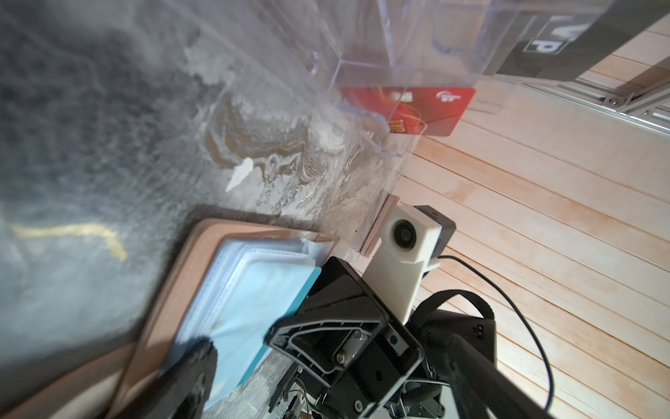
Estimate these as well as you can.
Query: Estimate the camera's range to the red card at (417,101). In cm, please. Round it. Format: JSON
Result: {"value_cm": 10}
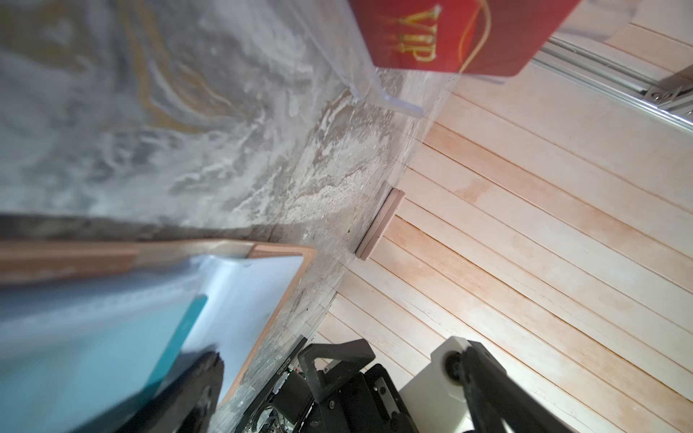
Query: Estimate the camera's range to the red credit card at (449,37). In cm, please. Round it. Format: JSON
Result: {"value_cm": 7}
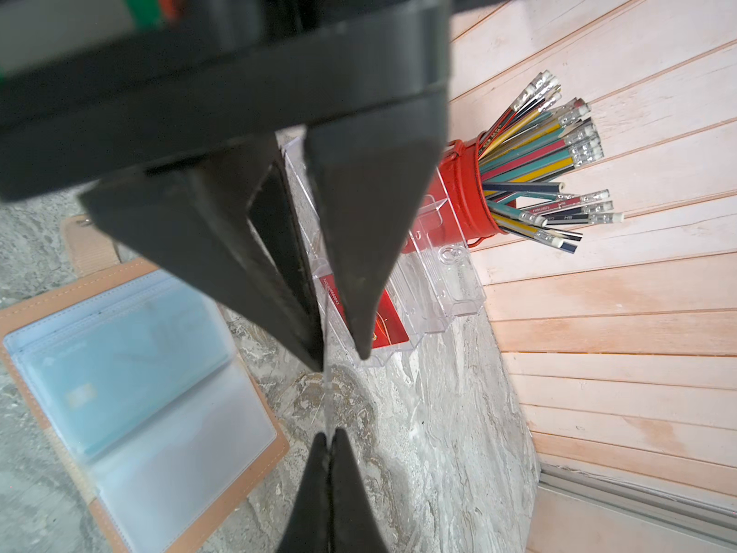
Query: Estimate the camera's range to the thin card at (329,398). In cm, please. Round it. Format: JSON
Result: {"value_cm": 28}
